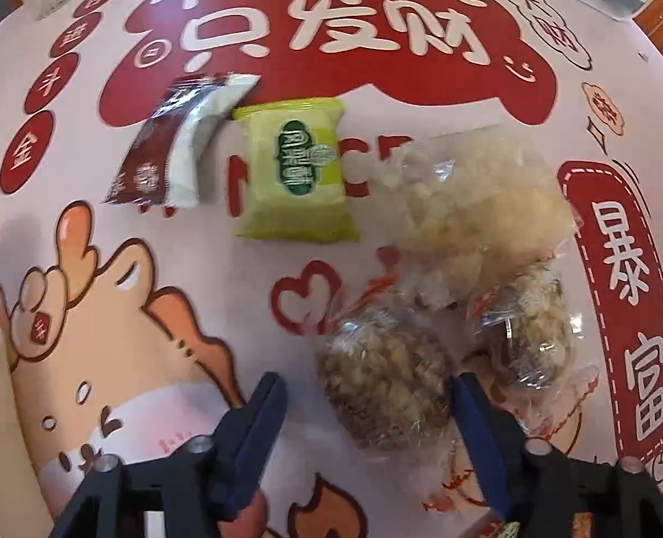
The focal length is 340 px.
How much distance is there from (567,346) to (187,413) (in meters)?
0.154

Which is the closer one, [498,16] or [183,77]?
[183,77]

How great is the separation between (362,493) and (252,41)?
0.245 m

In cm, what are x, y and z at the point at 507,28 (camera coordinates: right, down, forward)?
(13.9, -20.8, 20.3)

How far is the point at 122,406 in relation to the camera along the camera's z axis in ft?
0.377

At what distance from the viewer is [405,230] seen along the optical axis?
0.434 feet

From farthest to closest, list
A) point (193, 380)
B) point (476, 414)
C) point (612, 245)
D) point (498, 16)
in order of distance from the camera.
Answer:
point (498, 16) → point (612, 245) → point (193, 380) → point (476, 414)

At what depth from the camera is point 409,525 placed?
11.0 centimetres

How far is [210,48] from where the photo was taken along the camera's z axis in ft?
0.547

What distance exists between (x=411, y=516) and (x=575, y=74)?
0.338 meters

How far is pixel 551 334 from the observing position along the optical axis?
105 millimetres

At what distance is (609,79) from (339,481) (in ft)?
1.302

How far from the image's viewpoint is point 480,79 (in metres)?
0.177

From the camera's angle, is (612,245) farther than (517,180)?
Yes

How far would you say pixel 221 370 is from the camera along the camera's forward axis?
0.404ft

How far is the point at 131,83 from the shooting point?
157mm

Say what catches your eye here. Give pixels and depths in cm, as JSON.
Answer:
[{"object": "green packet", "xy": [292, 174], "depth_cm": 12.8}, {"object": "pale bag", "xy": [483, 212], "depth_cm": 11.9}]

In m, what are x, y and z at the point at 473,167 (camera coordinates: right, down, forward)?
(0.057, -0.043, 0.126)
